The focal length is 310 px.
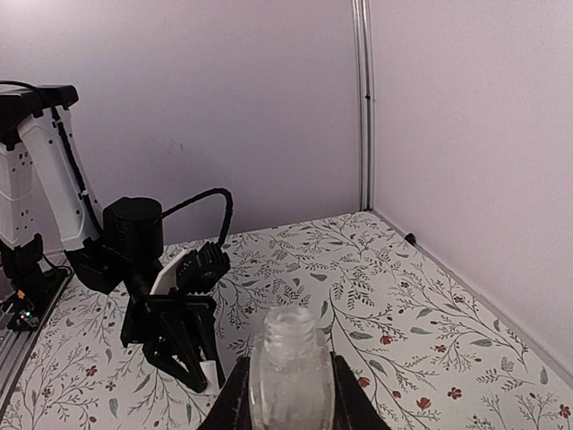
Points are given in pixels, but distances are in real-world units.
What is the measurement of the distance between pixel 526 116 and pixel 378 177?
0.445m

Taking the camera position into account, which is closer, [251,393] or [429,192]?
[251,393]

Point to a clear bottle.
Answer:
(290,363)

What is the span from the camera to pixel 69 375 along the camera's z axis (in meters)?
0.300

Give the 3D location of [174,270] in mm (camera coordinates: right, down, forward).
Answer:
(-109, 55, 277)

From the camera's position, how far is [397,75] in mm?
568

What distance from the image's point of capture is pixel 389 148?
0.661m

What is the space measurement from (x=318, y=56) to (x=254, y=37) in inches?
5.99

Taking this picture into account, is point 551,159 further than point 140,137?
No

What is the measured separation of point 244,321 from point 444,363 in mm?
275

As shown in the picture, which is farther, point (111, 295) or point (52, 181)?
point (111, 295)

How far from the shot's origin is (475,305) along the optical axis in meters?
0.388

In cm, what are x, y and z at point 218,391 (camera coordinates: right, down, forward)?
(-6.2, 15.9, 23.7)

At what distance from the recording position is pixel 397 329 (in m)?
0.372

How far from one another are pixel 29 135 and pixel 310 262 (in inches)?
19.13

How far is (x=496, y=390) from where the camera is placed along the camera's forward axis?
0.820 feet

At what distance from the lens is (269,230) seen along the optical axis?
678 mm

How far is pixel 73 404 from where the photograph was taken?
0.260 meters
